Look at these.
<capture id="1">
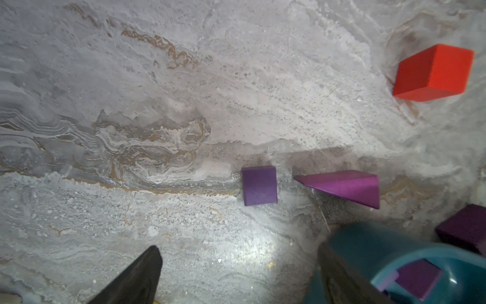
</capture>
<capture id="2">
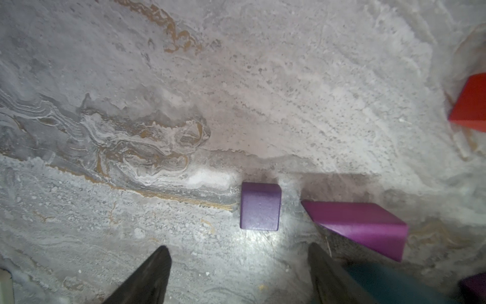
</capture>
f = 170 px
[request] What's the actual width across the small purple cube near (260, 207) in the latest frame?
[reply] My estimate is 29 millimeters.
